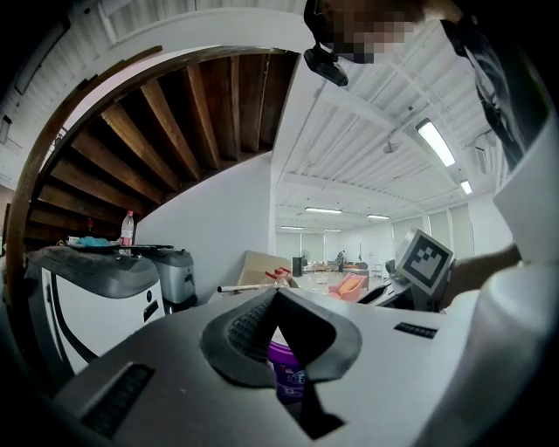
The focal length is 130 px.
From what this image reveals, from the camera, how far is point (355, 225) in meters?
5.23

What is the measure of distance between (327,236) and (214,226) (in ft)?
17.71

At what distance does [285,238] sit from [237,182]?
427.1 cm

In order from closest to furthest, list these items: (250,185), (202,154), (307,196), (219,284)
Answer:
(202,154)
(219,284)
(250,185)
(307,196)

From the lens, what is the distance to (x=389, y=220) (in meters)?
4.50

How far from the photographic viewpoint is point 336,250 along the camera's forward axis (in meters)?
5.57

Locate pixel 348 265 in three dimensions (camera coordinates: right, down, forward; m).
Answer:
(3.161, 1.838, 5.111)

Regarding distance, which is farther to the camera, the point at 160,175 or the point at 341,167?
the point at 341,167

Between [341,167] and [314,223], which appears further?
[314,223]

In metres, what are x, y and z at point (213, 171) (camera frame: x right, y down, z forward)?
(-0.760, -0.636, 1.465)

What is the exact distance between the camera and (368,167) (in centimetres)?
203.4

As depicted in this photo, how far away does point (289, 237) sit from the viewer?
5628mm

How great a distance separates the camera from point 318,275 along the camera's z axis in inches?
224.18

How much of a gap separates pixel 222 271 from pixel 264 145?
66.27 inches

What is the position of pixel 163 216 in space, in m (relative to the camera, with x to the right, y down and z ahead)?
(-1.318, -0.086, 1.278)

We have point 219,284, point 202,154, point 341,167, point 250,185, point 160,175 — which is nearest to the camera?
point 160,175

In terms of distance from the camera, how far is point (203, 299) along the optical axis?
127.3cm

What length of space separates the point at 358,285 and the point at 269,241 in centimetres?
224.0

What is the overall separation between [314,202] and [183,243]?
3.44 meters

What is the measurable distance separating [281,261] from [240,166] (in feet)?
4.32

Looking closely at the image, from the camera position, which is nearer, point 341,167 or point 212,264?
point 212,264

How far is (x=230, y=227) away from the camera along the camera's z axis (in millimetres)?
1488

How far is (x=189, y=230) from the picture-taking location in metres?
1.35
